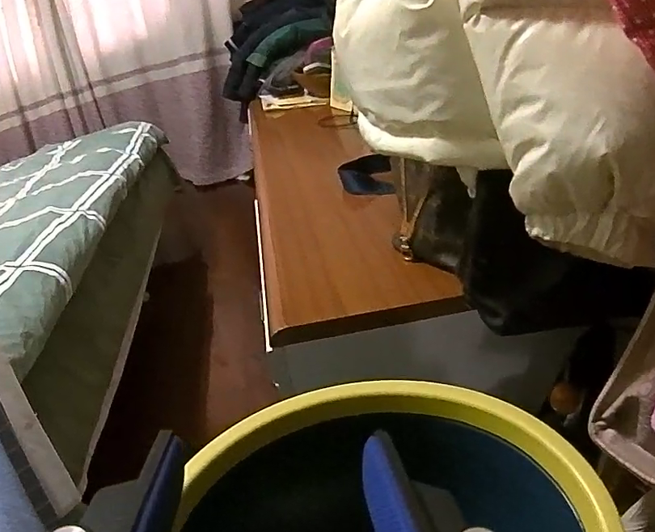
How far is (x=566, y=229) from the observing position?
234 millimetres

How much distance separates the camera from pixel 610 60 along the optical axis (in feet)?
0.602

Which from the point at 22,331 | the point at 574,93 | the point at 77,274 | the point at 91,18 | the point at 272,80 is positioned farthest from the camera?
the point at 91,18

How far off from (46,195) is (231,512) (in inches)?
50.89

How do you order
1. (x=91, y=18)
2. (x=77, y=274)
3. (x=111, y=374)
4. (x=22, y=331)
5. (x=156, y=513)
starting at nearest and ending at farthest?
1. (x=156, y=513)
2. (x=22, y=331)
3. (x=77, y=274)
4. (x=111, y=374)
5. (x=91, y=18)

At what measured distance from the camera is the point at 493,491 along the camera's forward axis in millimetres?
262

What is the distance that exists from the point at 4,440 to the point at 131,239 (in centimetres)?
105.7

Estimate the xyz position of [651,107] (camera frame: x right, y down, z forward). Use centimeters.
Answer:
(14.5, -7.4, 17.9)

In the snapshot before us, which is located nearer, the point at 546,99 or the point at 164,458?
the point at 164,458

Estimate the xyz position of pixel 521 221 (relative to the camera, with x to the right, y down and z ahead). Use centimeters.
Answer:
(14.1, -3.5, 34.2)

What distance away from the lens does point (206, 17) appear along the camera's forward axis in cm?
244.9

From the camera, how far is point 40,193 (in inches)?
50.48

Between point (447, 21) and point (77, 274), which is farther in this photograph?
point (77, 274)

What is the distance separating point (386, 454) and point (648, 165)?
0.606 ft

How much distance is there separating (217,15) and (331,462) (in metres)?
2.712

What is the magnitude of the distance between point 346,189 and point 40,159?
1.526 metres

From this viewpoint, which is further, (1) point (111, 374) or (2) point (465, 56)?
(1) point (111, 374)

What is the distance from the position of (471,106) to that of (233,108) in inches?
102.32

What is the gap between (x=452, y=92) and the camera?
0.268 m

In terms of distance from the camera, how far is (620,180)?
198 mm

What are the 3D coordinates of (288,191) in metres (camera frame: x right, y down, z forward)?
(-0.074, -0.146, 0.956)

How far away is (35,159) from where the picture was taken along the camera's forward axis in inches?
71.36

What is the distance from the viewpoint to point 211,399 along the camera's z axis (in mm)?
1461
